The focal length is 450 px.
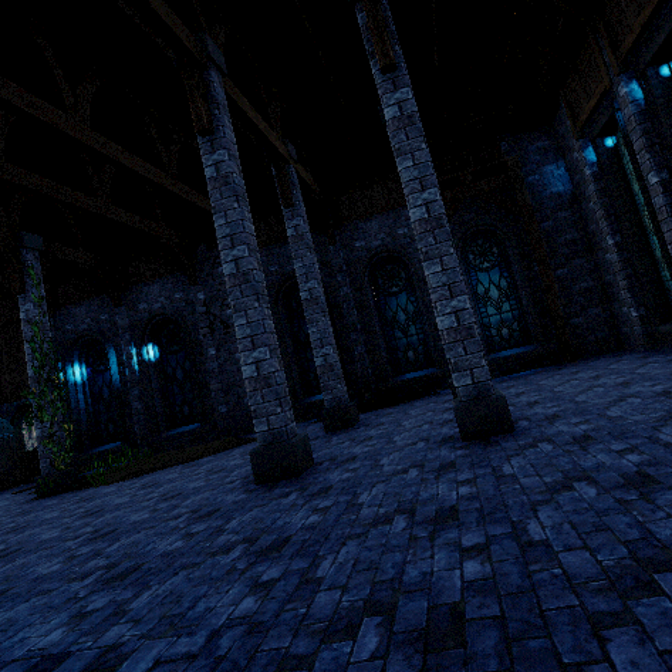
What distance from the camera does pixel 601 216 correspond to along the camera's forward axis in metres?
11.3

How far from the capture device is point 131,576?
173 inches

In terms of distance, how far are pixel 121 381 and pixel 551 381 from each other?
549 inches

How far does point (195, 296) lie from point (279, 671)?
14.5 m

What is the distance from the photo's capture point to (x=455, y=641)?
7.27 feet

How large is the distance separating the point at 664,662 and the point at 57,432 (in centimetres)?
1404

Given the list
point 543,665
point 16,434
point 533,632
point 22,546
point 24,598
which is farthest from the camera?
point 16,434

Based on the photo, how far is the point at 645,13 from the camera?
707 centimetres

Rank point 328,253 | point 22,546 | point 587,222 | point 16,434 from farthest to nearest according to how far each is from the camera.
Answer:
point 16,434 → point 328,253 → point 587,222 → point 22,546

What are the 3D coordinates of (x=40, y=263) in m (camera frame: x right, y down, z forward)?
(-8.47, -2.15, 13.50)

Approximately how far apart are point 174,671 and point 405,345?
12332mm

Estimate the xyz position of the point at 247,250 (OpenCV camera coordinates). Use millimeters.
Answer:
(-1364, -1359, 7132)

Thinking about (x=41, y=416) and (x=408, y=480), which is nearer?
(x=408, y=480)

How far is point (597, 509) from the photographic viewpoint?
3.15 metres

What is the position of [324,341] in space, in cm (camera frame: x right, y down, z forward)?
(-24, 10, 1090)

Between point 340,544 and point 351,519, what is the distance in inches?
21.6

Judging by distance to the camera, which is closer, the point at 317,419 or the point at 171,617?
the point at 171,617

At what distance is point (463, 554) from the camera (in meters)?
3.04

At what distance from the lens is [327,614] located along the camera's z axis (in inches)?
109

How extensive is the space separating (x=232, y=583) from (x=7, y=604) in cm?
245

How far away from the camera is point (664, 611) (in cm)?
201

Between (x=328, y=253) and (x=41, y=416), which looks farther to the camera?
(x=328, y=253)

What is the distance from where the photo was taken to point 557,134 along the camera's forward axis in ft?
42.3
